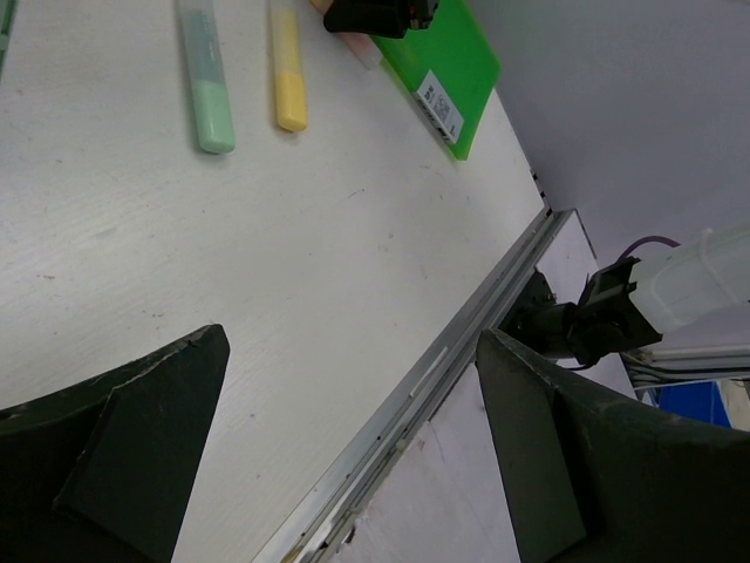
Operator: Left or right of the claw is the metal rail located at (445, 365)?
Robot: Right, as far as I can tell.
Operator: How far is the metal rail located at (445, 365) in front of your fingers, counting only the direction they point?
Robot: It's 14.1 centimetres.
